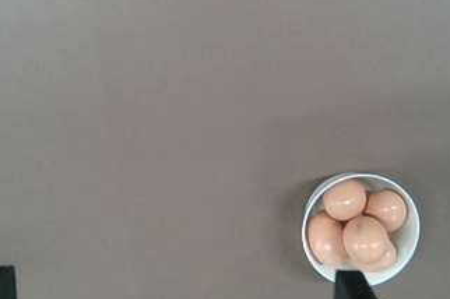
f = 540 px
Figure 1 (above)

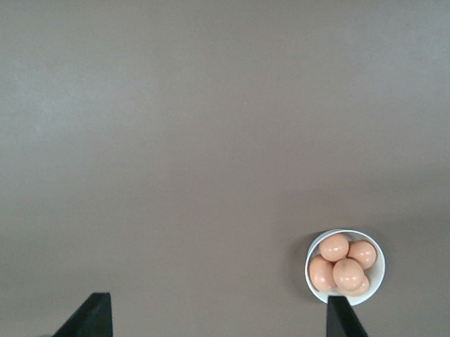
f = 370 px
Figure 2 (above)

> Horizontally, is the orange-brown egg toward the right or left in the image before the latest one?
right
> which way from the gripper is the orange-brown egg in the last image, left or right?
right
